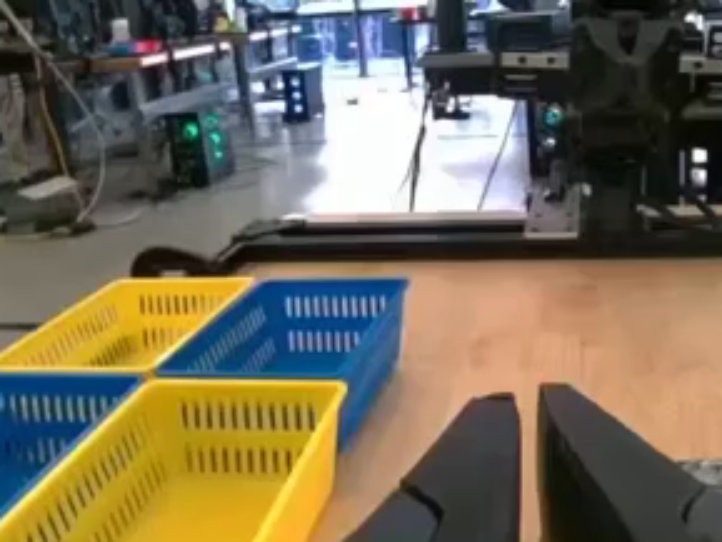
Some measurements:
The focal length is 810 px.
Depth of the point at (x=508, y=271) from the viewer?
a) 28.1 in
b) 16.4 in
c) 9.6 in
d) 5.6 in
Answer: a
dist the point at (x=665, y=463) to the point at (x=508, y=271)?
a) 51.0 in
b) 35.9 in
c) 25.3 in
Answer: c
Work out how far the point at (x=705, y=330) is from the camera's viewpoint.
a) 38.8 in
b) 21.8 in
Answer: b
